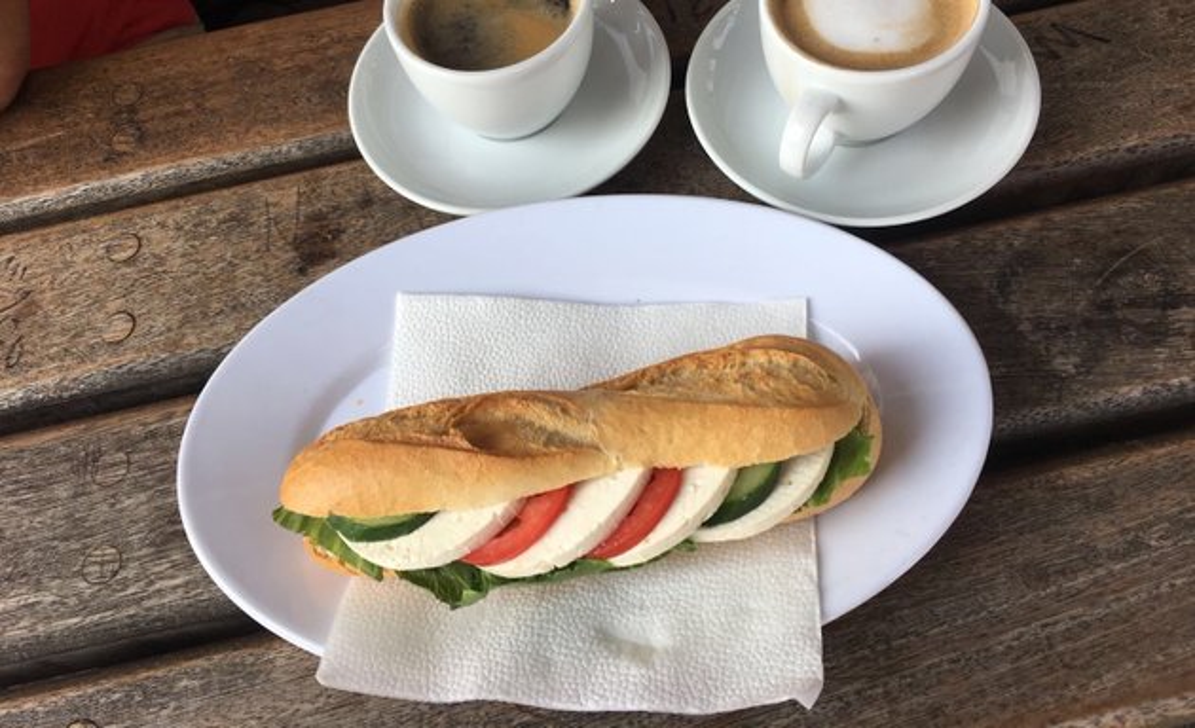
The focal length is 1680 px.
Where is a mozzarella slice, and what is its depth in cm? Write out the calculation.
Position in the image: (439, 537)
Edges: (365, 558), (520, 507)
Apparent span = √((520 − 365)² + (558 − 507)²) = 163 px
Physical span ≈ 6.3 cm
Depth = focal length × physical span / apparent span = 1680 × 6.3 / 163 = 64.9 cm
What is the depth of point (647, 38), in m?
0.815
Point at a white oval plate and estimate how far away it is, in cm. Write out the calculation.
Position in the image: (606, 270)
Edges: (190, 418), (975, 344)
Apparent span = √((975 − 190)² + (418 − 344)²) = 788 px
Physical span ≈ 33.3 cm
Depth = focal length × physical span / apparent span = 1680 × 33.3 / 788 = 71.0 cm
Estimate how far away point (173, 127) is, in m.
0.840
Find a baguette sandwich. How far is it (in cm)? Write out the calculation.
Position in the image: (587, 473)
Edges: (279, 524), (877, 416)
Apparent span = √((877 − 279)² + (524 − 416)²) = 608 px
Physical span ≈ 23.4 cm
Depth = focal length × physical span / apparent span = 1680 × 23.4 / 608 = 64.7 cm
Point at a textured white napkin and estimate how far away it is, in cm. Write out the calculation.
Position in the image: (602, 617)
Edges: (454, 298), (678, 711)
Apparent span = √((678 − 454)² + (711 − 298)²) = 470 px
Physical span ≈ 18.1 cm
Depth = focal length × physical span / apparent span = 1680 × 18.1 / 470 = 64.7 cm
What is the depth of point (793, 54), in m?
0.725
